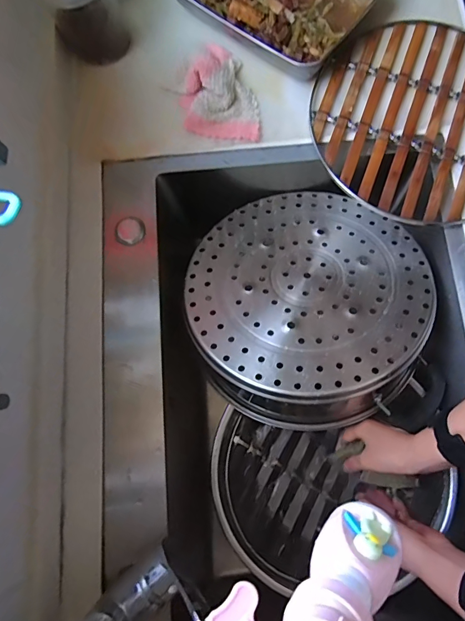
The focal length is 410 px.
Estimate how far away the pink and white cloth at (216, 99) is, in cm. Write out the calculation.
Edge pixels: (216, 44), (216, 139)
True span ≈ 12.4 cm
Span in pixels = 139 - 44 = 95 px
Distance = focal length * true span / span in pixels = 410 * 12.4 / 95 = 53.5 cm
